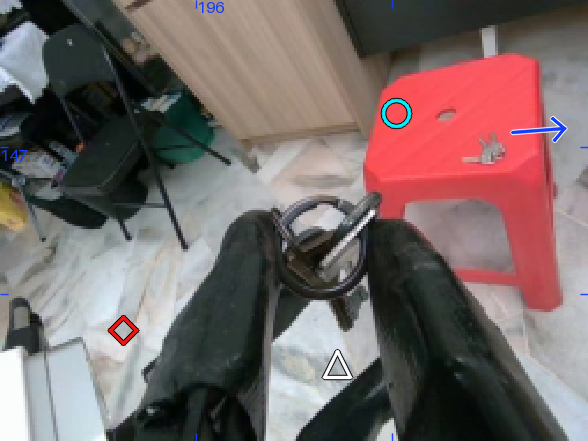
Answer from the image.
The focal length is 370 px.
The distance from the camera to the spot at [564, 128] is 1018 millimeters.
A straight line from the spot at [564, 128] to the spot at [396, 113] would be 644 millimeters long.
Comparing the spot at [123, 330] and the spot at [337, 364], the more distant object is the spot at [123, 330].
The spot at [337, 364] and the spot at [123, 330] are 946 millimeters apart.
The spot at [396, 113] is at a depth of 704 millimeters.
